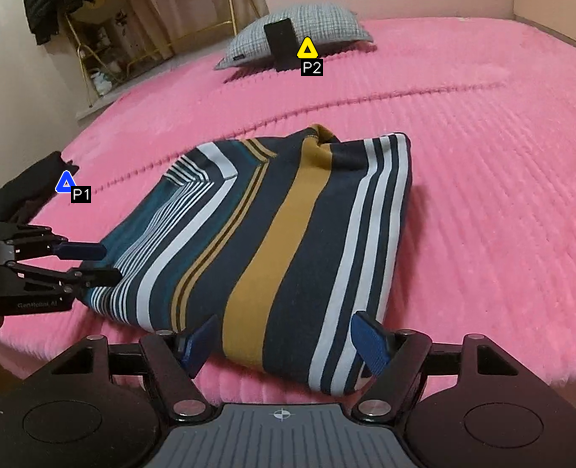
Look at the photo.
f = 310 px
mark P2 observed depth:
29.7 in
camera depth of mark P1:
26.9 in
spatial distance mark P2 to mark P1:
29.1 in
